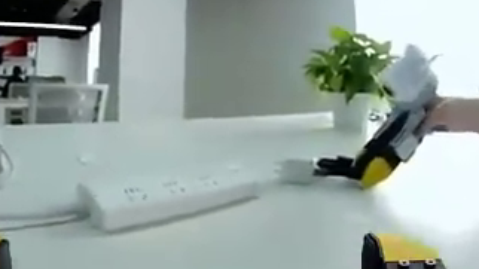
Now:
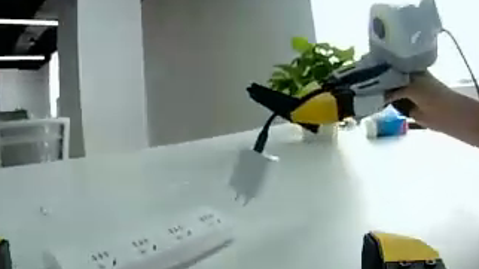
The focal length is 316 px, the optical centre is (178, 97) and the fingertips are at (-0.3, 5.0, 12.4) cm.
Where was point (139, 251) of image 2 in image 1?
[168, 191]
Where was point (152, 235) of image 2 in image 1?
[181, 179]
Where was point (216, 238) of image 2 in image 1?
[242, 191]
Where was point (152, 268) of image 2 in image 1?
[180, 208]
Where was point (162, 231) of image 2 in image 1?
[192, 177]
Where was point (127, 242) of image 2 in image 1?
[157, 182]
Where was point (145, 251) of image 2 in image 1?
[174, 192]
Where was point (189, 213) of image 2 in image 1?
[218, 165]
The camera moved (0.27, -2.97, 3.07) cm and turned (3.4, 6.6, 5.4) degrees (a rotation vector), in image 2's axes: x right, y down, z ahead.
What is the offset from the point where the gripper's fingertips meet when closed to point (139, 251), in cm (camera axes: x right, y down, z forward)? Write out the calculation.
Same point in image 1: (168, 191)
Lens distortion: too large to triangulate
Depth by eye ~ 26.5 cm
Right of the camera ~ -3.7 cm
Down from the camera ~ 14.3 cm
From the fingertips = (right, down, depth) - fingertips = (-3.7, 14.3, 26.5) - (-0.3, 5.0, 12.4) = (-3.4, 9.3, 14.1) cm
If I closed now, would that point be between the fingertips? no
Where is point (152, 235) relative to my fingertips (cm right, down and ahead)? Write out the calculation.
Same point in image 1: (181, 179)
Lens distortion: too large to triangulate
Depth by eye ~ 29.2 cm
Right of the camera ~ -2.6 cm
Down from the camera ~ 13.8 cm
From the fingertips = (right, down, depth) - fingertips = (-2.6, 13.8, 29.2) - (-0.3, 5.0, 12.4) = (-2.3, 8.8, 16.8) cm
If I closed now, would that point be between the fingertips? no
